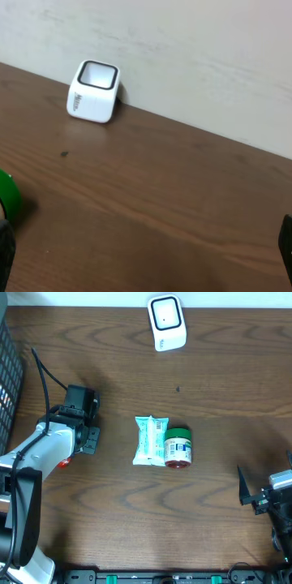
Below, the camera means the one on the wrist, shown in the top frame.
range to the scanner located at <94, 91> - 474 mm.
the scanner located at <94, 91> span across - 85 mm.
